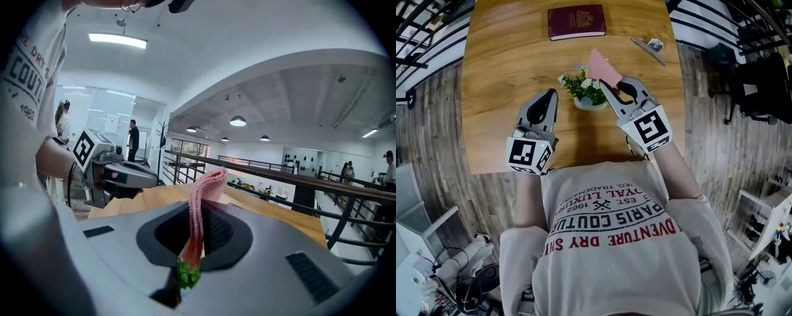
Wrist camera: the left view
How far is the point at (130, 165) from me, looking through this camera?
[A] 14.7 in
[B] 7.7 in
B
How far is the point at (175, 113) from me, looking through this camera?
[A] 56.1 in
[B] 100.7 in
B
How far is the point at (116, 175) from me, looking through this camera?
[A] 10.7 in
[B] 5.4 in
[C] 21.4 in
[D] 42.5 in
B
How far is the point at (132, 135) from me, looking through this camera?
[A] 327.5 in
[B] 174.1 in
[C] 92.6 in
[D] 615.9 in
C
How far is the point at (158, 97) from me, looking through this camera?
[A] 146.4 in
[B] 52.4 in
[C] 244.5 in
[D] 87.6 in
D
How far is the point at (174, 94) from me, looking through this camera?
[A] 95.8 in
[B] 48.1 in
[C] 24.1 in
A
